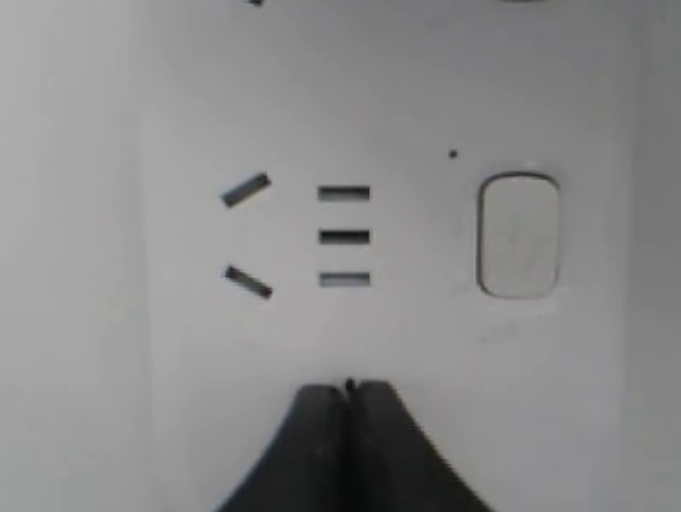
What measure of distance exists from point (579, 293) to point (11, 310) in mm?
100

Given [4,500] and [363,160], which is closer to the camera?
[363,160]

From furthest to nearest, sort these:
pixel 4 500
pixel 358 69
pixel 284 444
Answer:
pixel 4 500, pixel 358 69, pixel 284 444

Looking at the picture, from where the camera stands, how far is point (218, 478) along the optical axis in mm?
135

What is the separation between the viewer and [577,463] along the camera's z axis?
0.429ft

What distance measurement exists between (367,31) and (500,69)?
0.065 ft

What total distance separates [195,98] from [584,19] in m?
0.057

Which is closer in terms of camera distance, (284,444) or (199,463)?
(284,444)

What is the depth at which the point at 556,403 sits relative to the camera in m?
0.129

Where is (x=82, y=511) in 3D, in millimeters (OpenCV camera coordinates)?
(-49, 48, 160)

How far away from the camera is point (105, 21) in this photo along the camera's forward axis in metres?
0.144

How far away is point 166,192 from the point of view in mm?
128

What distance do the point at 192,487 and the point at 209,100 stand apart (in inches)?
2.42

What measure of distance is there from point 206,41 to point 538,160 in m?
0.051

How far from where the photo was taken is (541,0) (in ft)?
0.391

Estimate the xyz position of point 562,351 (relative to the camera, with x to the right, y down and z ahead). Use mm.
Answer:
(33, 14, 127)

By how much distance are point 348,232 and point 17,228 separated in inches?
2.54

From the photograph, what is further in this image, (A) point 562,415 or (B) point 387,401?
(A) point 562,415

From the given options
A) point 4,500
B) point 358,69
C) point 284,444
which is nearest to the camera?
point 284,444

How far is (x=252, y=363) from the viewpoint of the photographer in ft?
0.429

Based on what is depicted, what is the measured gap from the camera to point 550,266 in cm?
12.5

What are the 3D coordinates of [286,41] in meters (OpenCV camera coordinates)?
(-0.008, -0.031, 0.122)

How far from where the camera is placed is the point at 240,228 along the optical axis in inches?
4.99
